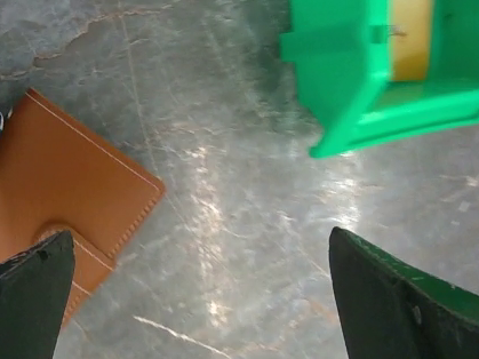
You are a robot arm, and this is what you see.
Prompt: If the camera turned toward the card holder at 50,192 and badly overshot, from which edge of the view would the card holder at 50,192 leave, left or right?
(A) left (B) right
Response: B

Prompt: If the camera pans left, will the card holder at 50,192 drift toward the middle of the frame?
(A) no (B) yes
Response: B

